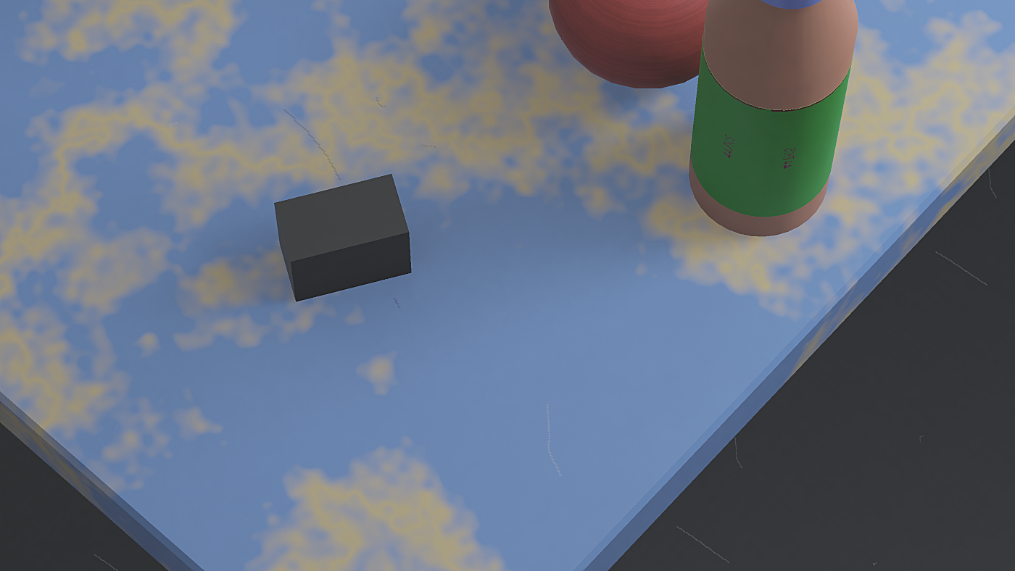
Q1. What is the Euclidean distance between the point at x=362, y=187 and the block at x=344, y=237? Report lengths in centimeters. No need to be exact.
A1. 2

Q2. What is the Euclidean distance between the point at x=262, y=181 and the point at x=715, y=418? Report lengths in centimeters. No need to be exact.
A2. 17

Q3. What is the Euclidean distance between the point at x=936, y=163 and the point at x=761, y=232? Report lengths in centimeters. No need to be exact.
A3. 7

